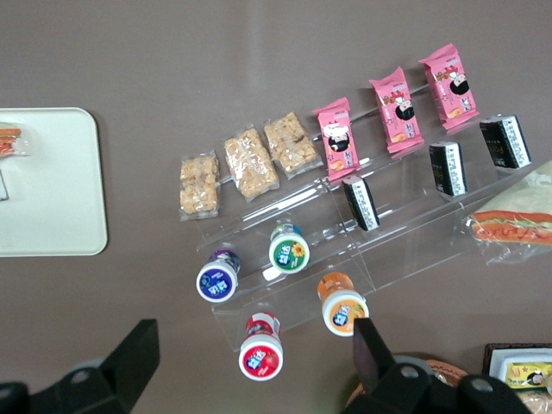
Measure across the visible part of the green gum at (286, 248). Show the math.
True size ≈ 5.4 cm
Opposite edges: (269, 248), (309, 248)
Size in pixels = 309 - 269 = 40 px
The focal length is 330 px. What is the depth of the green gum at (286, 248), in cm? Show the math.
Distance from the camera = focal length * true size / size in pixels = 330 * 5.4 / 40 = 44.6 cm
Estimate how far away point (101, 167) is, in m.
0.593
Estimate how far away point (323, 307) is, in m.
0.409
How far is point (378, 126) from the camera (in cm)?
58.8
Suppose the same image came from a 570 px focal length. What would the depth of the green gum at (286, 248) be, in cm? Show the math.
Distance from the camera = focal length * true size / size in pixels = 570 * 5.4 / 40 = 77.0 cm
